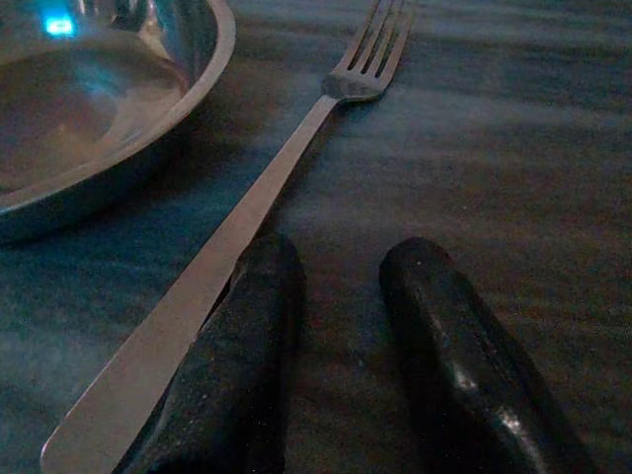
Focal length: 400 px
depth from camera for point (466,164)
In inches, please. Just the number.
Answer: 4.9
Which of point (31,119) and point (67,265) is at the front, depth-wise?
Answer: point (67,265)
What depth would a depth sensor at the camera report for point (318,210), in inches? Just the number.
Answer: 4.7
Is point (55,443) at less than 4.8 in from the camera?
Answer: yes
